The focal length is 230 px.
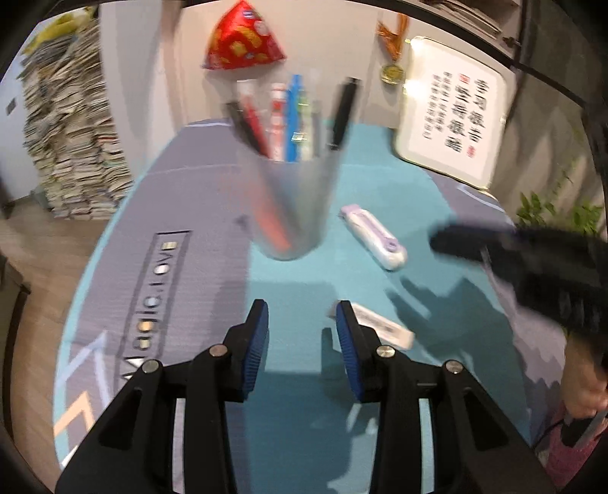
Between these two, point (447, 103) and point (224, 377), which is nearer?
point (224, 377)

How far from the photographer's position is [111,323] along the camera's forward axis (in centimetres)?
13.6

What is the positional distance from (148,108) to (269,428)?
74.5 centimetres

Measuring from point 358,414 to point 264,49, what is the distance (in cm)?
63.0

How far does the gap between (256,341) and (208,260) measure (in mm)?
120

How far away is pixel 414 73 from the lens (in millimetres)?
268

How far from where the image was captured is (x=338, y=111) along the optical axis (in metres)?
0.132

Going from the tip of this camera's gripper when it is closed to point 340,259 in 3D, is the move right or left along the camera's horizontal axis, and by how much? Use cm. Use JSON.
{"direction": "right", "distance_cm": 3.1}

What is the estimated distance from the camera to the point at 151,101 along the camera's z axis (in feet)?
1.459

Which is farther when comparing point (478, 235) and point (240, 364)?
point (478, 235)

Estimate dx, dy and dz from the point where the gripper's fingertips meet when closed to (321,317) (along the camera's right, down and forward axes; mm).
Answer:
(12, 16, 36)

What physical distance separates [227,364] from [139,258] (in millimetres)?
173

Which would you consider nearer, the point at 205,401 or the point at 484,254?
the point at 205,401

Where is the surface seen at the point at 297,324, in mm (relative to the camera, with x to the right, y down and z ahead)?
(-6, 55, 161)

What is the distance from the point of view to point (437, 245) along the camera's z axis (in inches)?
4.75

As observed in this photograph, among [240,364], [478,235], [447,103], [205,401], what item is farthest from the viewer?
[447,103]

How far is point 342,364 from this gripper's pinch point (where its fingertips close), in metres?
0.053

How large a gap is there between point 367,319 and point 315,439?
0.300 ft

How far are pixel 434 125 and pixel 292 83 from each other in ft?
0.894

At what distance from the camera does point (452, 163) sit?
31.4 cm

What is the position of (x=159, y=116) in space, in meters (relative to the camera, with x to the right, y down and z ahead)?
(-0.415, -0.374, 0.487)

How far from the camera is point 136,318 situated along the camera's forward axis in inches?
5.68

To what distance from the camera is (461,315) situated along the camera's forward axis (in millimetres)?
171

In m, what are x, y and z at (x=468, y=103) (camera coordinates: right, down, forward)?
(0.275, -0.244, 0.262)

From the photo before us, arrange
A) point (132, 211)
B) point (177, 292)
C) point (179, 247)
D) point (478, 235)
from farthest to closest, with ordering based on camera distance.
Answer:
1. point (132, 211)
2. point (179, 247)
3. point (177, 292)
4. point (478, 235)

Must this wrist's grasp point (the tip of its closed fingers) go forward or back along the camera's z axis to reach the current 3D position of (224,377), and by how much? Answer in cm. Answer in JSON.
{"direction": "back", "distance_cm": 6.3}

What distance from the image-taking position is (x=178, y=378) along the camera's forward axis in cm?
6.4
